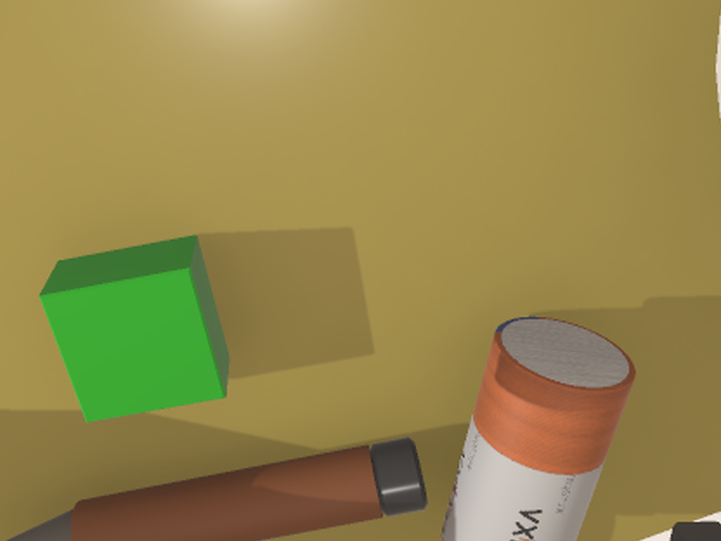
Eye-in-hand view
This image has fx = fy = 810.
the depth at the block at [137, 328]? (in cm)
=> 14.1
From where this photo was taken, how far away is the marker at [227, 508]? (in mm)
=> 164
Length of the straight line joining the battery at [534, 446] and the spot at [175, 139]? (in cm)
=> 8.5
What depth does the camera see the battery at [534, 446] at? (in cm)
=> 14.9
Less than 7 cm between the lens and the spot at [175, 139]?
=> No.
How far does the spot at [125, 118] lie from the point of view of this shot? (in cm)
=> 13.9
